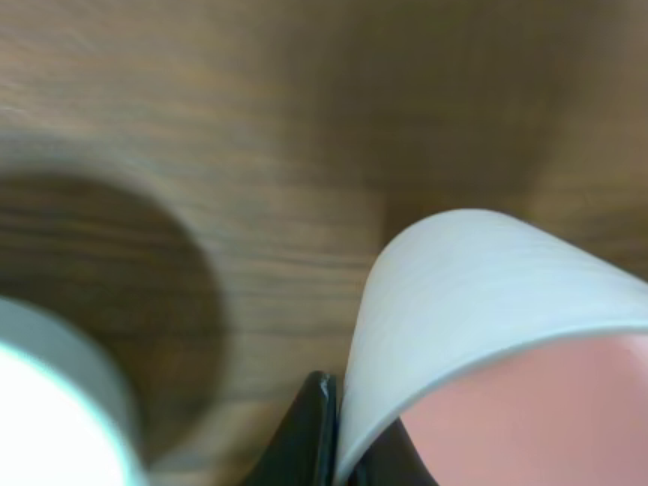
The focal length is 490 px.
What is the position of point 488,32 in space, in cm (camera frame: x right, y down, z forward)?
(5.3, -6.8, 15.5)

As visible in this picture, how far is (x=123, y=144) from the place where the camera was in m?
0.14

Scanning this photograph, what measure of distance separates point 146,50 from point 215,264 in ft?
0.22

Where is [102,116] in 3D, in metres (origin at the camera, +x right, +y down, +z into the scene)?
(-0.064, -0.037, 0.142)

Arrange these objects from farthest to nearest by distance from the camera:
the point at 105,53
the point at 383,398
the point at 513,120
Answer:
the point at 513,120 > the point at 105,53 > the point at 383,398

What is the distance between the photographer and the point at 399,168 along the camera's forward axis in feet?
0.53

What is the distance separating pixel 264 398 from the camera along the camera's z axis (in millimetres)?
173

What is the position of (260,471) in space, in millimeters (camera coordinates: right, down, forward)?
(-8, 29, 63)

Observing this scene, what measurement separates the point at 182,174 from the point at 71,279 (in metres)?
0.05

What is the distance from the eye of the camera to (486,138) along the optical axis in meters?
0.16

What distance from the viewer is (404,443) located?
0.229 feet

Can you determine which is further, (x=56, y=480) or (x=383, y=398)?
(x=56, y=480)

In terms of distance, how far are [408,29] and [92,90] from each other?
97 millimetres

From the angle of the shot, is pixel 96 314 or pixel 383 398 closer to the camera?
pixel 383 398

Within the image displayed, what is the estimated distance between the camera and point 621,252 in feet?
0.60

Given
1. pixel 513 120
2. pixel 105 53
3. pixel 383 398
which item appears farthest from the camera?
pixel 513 120

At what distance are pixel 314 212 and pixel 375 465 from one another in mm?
103

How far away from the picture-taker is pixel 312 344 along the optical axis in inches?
6.74

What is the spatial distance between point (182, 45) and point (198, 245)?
2.36 inches

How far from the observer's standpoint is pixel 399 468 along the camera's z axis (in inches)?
2.49

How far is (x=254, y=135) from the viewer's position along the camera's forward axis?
0.15 metres

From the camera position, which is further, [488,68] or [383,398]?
[488,68]

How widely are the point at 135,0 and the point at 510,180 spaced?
0.13 m
